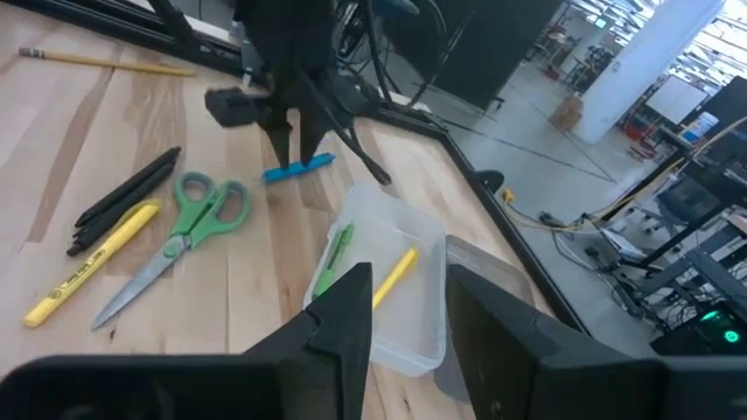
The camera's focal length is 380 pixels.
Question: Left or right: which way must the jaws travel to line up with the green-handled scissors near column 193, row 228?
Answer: Left

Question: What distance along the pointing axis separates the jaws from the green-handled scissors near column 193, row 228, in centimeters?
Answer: ~22 centimetres

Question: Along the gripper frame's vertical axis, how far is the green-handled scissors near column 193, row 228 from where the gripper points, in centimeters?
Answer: Down 8 centimetres

